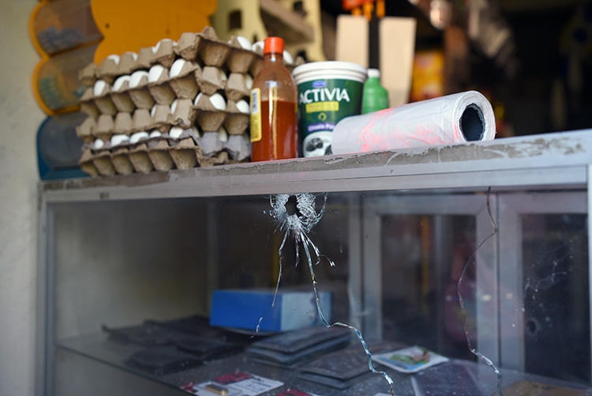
what is the distance from camera to the blue plastic box seen at x=260, y=307 minus the distance to the activia yogurt container seen at x=326, y=100
[1] 0.528 meters
[2] 0.303 meters
2
Compute the depth of the honey bottle seen at x=273, y=107 in camera coordinates.
[1] 1.546 meters
[2] 3.111 meters
[3] 1.090 meters
[4] 2.193 meters
3
Please estimate how far the activia yogurt container seen at x=326, y=100 lies from the honey bottle seen at x=273, y=107.
[1] 0.120 meters
[2] 0.080 meters
2
What's the camera depth reading for the roll of plastic bag seen at x=417, y=124?
[1] 0.933 meters
[2] 1.522 meters
[3] 0.572 meters
1
